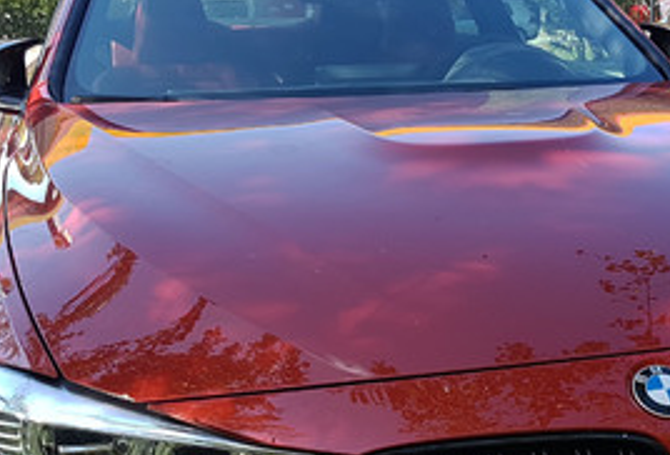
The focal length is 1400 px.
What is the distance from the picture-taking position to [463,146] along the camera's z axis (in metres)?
2.68

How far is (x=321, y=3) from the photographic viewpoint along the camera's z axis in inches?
142

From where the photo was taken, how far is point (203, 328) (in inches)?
80.8

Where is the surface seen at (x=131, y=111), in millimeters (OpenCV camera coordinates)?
(-438, -250, 3124)

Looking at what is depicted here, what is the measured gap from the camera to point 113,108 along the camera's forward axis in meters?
3.16

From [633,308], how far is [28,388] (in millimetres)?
886

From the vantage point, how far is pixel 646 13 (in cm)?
636

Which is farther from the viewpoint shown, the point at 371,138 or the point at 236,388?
the point at 371,138

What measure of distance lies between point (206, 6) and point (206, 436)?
1842 mm

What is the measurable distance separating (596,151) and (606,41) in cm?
110

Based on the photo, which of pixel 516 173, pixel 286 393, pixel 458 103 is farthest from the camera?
pixel 458 103

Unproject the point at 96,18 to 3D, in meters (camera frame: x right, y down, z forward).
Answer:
(-0.58, -0.51, 3.58)

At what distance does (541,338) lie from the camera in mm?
1997

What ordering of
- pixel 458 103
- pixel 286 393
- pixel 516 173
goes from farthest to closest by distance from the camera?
pixel 458 103 > pixel 516 173 > pixel 286 393

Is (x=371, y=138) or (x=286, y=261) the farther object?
(x=371, y=138)

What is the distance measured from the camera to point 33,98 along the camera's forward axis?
338 centimetres

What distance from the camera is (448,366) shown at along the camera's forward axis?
1945 mm

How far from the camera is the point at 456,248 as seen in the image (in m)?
2.21

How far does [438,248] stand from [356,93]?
1109 millimetres

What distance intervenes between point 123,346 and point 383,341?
0.37 metres

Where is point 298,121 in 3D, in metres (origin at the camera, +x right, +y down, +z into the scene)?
(-0.07, -0.22, 2.93)

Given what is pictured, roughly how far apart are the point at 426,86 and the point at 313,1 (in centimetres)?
47

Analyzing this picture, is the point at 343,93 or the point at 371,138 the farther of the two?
the point at 343,93
